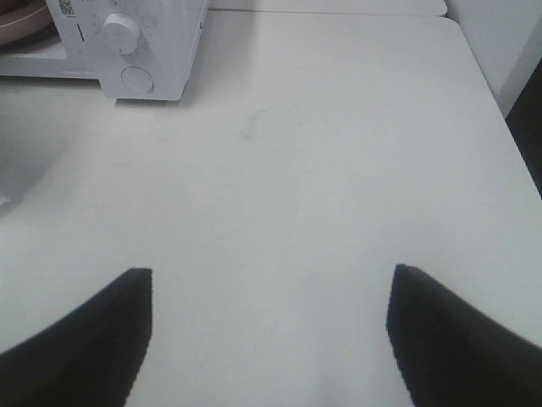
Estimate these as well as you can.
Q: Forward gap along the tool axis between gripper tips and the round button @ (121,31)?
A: roughly 35.6 cm
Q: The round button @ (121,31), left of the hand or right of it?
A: left
